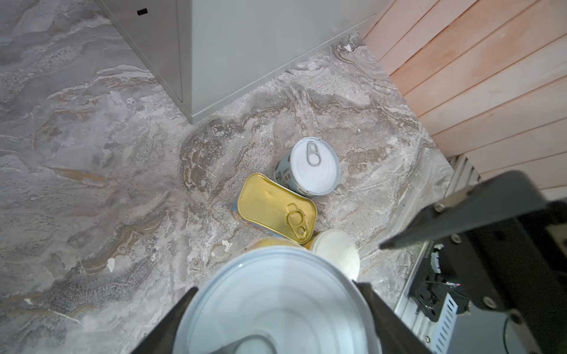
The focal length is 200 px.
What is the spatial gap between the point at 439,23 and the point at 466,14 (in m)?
0.044

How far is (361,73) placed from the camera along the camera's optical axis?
1.465 ft

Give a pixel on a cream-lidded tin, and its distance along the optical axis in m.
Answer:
(336, 254), 0.227 m

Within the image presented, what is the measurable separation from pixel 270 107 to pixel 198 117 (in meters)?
0.119

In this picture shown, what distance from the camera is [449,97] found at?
1.632 ft

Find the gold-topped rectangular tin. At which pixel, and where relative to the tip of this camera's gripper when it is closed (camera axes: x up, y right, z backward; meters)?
(273, 205), offset (0.025, -0.004, -0.146)

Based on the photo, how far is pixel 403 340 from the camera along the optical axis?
61mm

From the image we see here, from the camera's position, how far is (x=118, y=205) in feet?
0.723

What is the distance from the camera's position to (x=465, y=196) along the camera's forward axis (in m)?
0.116

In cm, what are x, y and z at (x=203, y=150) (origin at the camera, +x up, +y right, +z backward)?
(4.1, -10.1, -27.0)

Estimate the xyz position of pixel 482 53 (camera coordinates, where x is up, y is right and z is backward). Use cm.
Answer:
(25.7, 43.5, -42.2)

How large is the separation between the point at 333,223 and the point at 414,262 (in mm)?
192

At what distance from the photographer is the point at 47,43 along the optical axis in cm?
22.9

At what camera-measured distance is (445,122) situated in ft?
1.740

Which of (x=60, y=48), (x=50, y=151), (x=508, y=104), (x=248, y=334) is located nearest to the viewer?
(x=248, y=334)

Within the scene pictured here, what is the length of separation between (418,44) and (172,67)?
0.565 m

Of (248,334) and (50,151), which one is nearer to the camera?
(248,334)

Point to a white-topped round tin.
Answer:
[314, 165]

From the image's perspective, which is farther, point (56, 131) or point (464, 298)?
point (464, 298)

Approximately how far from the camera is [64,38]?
0.237m
